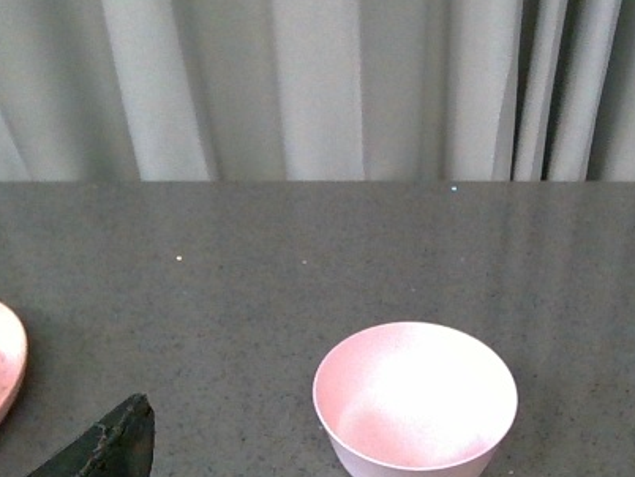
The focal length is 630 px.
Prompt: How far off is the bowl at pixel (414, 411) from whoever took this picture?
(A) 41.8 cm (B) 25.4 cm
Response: A

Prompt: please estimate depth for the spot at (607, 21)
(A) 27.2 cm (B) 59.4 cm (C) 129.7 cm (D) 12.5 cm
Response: B

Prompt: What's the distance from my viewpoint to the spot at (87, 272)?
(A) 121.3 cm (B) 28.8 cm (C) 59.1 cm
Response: C

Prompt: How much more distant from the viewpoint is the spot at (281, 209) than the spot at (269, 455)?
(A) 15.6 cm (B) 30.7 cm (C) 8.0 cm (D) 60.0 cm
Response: B

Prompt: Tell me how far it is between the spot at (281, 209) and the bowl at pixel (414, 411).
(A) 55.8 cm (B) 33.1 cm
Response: B

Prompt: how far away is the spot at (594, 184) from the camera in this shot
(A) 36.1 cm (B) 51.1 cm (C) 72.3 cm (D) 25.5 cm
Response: C

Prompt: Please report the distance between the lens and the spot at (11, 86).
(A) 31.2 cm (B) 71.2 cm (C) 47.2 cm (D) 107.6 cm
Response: B

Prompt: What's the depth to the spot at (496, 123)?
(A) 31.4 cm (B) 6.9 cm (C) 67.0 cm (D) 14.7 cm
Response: C

